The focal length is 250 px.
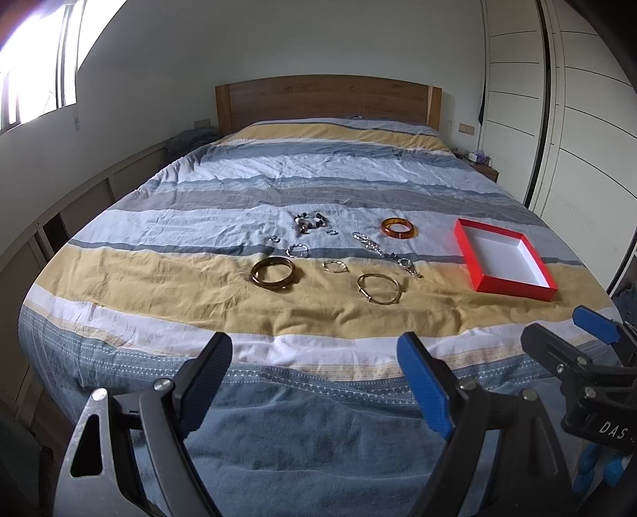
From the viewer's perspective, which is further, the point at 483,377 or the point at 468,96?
the point at 468,96

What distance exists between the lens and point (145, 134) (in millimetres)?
1331

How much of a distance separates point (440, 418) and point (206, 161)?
132.9cm

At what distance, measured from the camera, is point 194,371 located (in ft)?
0.256

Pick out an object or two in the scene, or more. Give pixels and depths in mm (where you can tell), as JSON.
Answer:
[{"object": "empty red box", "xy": [505, 260], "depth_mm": 428}, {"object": "beaded bracelet", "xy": [310, 220]}, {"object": "amber bangle", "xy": [398, 228]}, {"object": "thin gold bracelet", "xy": [378, 288]}, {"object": "watch", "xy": [385, 252], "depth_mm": 447}, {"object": "wooden headboard", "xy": [328, 101], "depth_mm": 1597}]

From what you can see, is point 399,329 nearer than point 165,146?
Yes

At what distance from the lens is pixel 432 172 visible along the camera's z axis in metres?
0.919

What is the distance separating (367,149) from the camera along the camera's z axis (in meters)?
1.178

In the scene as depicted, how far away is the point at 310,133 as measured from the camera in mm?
1385

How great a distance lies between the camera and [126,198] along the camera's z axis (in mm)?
686

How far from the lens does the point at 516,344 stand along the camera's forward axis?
0.842 ft

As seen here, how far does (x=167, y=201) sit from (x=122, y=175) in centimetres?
110.7

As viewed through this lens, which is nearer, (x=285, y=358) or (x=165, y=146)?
(x=285, y=358)

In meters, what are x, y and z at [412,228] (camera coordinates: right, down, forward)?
(0.215, -0.087, 0.508)

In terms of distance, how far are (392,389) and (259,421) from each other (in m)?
0.145

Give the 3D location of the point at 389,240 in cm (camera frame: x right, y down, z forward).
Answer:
(15.2, -5.7, 48.6)

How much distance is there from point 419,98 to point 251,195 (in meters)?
1.766

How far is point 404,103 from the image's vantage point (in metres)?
1.550
